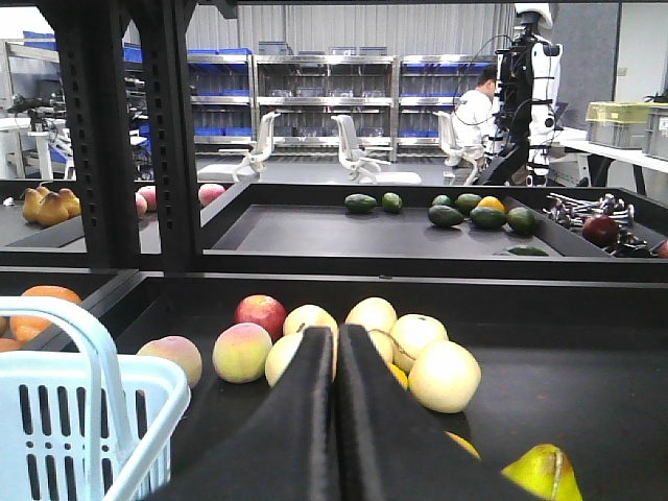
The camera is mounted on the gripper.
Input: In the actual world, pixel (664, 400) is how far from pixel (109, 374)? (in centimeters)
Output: 65.4 centimeters
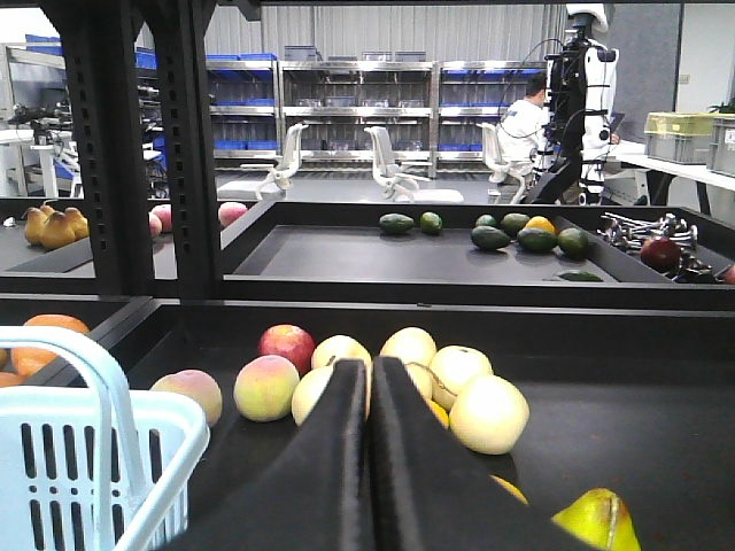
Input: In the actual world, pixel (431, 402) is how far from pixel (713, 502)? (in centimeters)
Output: 28.1 centimeters
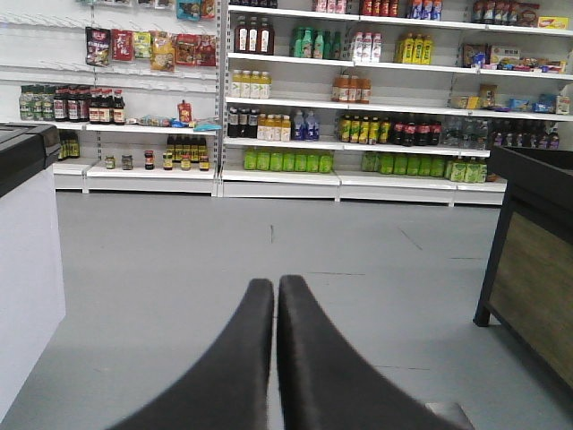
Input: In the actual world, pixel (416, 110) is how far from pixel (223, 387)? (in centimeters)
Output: 340.3 centimeters
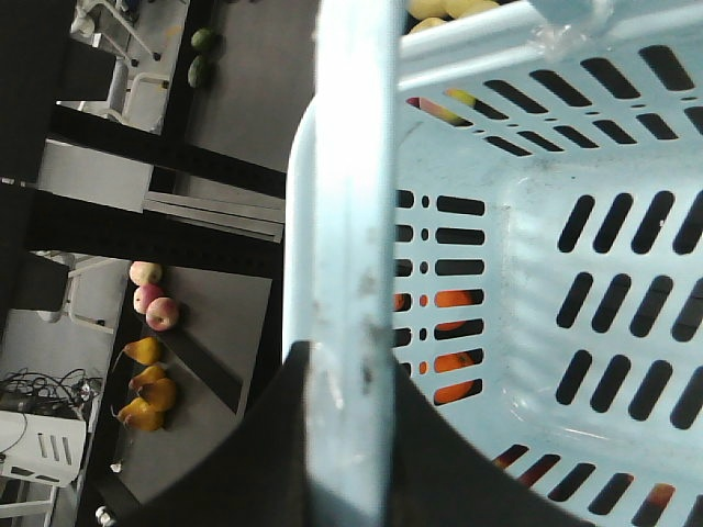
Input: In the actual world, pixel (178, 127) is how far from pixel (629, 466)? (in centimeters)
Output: 145.9 centimeters
